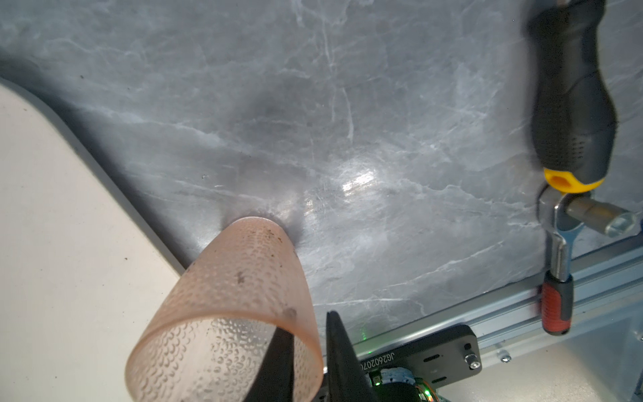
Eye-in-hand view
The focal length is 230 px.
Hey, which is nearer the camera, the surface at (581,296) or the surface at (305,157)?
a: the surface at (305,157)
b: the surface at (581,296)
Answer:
a
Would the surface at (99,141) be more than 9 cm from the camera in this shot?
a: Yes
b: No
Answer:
a
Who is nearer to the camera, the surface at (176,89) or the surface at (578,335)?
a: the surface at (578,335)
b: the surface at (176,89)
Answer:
b
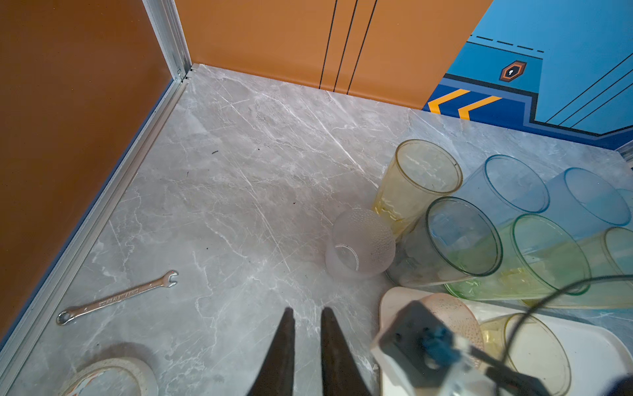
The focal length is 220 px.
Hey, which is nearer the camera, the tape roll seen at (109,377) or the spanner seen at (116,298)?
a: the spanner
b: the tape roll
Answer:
b
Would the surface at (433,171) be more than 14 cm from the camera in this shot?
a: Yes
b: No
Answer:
a
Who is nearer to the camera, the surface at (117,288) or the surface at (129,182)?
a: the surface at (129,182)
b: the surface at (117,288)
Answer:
b
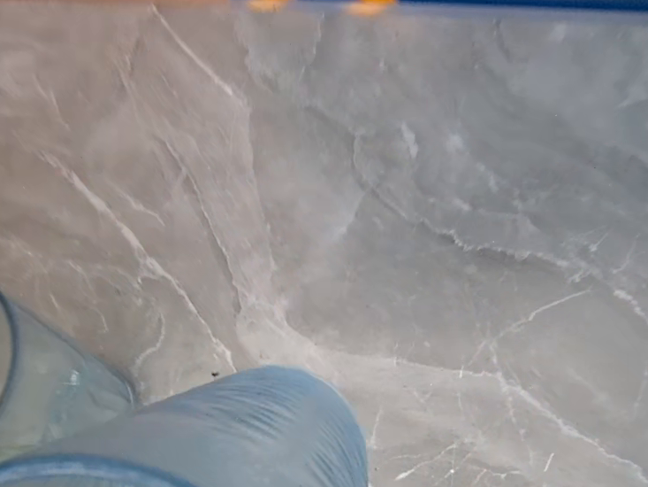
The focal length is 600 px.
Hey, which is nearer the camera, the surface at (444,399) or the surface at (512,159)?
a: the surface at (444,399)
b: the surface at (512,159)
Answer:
a
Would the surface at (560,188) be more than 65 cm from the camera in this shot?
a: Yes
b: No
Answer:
b
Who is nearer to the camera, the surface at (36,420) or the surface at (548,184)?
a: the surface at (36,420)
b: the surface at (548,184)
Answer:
a
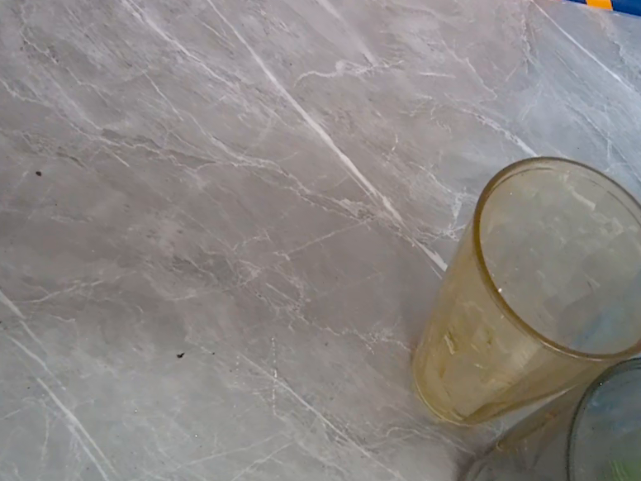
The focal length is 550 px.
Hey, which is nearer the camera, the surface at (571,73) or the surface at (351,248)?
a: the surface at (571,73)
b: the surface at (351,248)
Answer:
b
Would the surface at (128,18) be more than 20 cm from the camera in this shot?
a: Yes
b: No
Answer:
a
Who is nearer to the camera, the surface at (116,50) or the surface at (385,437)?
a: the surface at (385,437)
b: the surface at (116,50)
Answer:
a
